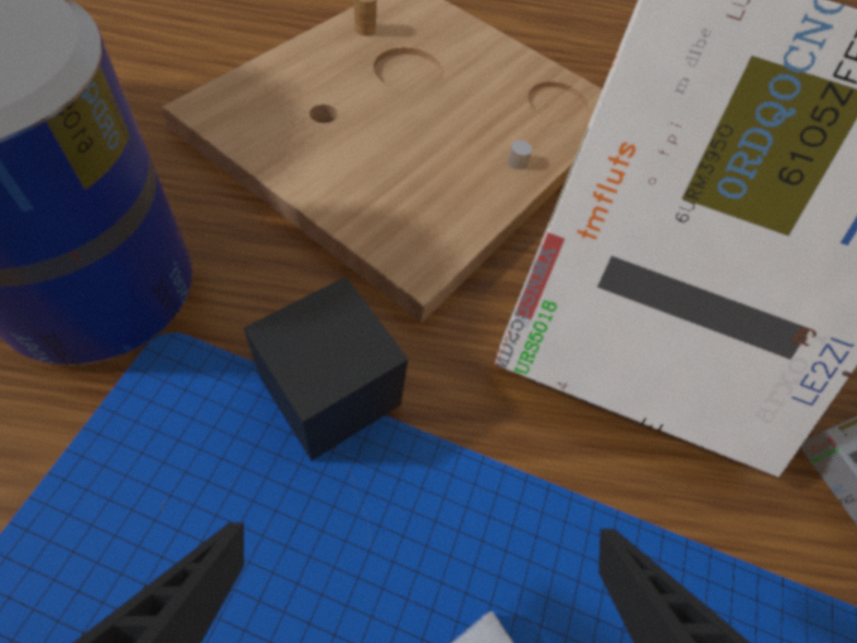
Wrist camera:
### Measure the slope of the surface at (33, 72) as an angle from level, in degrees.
0

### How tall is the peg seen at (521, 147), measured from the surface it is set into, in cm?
1.0

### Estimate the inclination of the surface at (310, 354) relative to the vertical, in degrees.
90

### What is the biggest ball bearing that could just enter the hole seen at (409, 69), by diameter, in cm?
3.9

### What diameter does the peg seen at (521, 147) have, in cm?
1.0

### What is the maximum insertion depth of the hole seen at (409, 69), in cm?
0.4

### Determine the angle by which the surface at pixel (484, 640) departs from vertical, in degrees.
90

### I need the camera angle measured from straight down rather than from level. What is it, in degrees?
31

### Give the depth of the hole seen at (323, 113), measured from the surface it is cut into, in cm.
1.0

